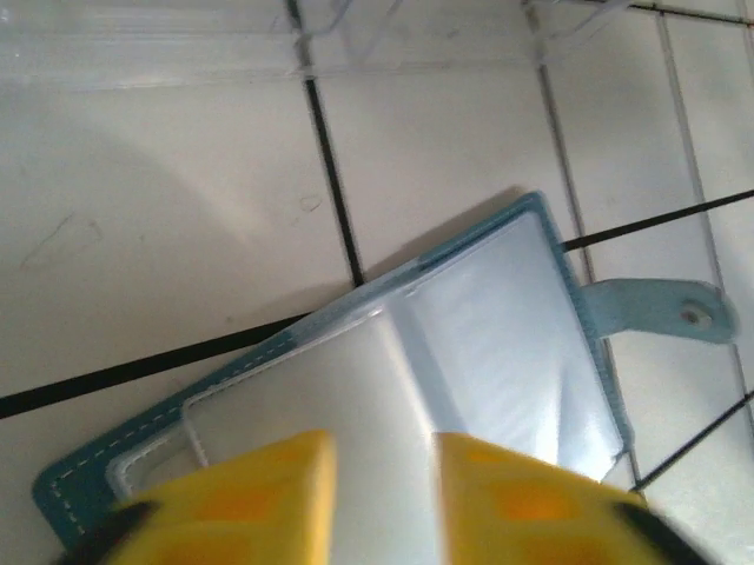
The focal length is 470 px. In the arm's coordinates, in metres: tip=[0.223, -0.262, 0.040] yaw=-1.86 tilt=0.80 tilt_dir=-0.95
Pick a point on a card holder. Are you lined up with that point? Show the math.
Card holder: pixel (495, 306)
Where the gripper would land if it went straight down: (337, 439)
Error right in the image ~ 0.054 m
Error up in the image ~ 0.034 m
Image right, in the arm's axes = (cos(yaw), sin(yaw)) = (cos(-1.86), sin(-1.86)) = (-0.285, -0.958)
Image up, in the arm's axes = (-sin(yaw), cos(yaw)) = (0.958, -0.285)
Move = error right * image right + error up * image up = 0.054 * (-0.285, -0.958) + 0.034 * (0.958, -0.285) = (0.017, -0.061) m
Target = tip + move = (0.223, -0.262) + (0.017, -0.061) = (0.240, -0.323) m
Distance to move = sqrt(0.017**2 + (-0.061)**2) = 0.063 m
Lined up (within 0.02 m)? 0.063 >= 0.02, so no
